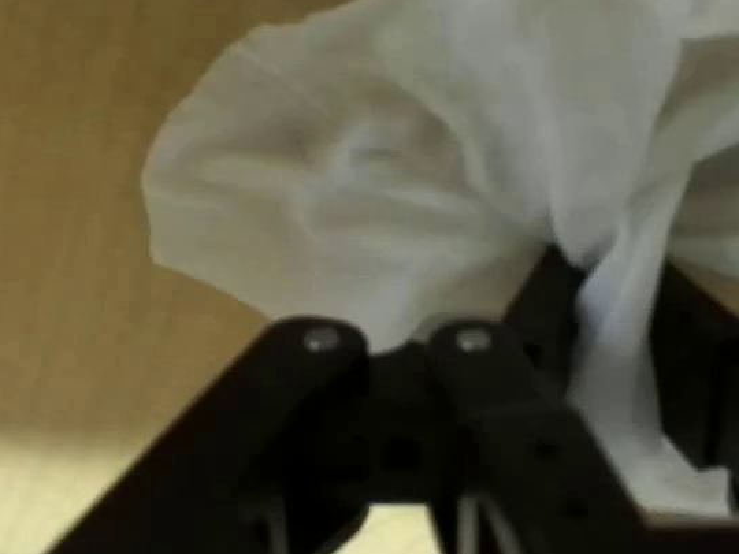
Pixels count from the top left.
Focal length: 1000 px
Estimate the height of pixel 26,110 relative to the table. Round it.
0 centimeters
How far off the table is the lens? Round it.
13 centimeters
